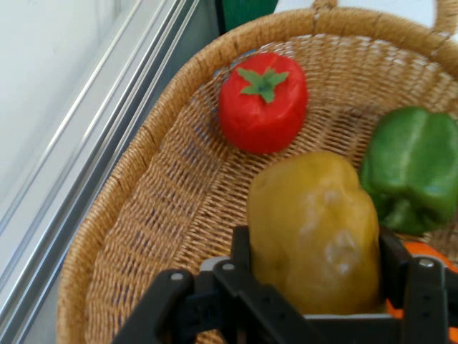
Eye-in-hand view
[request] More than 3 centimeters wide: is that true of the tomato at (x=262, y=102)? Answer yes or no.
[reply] Yes.
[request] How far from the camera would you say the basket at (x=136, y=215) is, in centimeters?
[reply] 32.0 centimeters.
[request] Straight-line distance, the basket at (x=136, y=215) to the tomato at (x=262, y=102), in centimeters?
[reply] 12.5 centimeters.
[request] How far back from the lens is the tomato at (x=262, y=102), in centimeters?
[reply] 31.6 centimeters.
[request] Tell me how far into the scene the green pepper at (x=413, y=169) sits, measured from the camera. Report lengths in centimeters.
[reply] 28.0 centimeters.
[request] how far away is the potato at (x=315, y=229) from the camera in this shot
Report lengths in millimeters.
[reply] 149 millimeters.
